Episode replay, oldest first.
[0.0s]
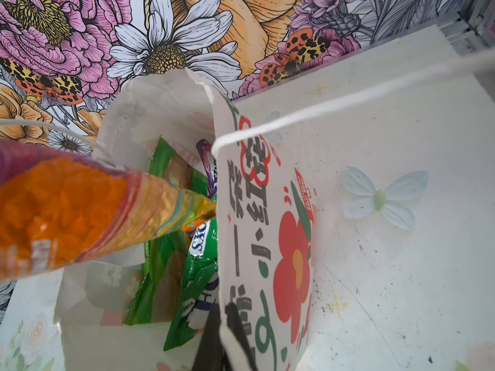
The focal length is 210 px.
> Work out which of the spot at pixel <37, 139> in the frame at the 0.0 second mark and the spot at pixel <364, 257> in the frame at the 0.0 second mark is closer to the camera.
The spot at pixel <364, 257> in the frame at the 0.0 second mark
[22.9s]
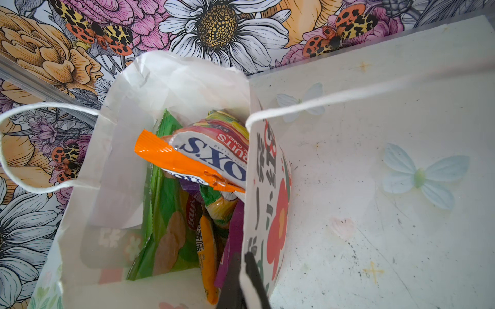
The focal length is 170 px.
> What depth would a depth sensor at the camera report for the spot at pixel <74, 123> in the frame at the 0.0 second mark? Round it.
22 in
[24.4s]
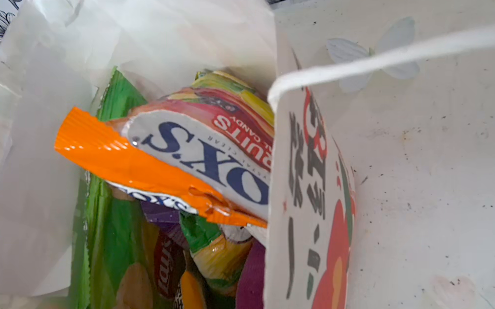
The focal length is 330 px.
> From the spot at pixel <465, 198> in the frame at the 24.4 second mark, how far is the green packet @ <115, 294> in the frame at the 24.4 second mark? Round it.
12 in
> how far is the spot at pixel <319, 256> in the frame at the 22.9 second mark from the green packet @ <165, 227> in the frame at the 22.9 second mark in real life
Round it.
10 in
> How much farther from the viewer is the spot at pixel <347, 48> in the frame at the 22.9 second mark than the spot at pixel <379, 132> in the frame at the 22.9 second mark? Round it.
4 in
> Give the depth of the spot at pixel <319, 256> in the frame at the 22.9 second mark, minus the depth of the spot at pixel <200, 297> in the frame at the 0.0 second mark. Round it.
4 in
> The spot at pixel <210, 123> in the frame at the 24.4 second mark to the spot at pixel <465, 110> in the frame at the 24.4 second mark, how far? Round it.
12 in
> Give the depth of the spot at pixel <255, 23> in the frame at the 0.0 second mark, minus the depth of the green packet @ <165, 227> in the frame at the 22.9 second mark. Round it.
9 in
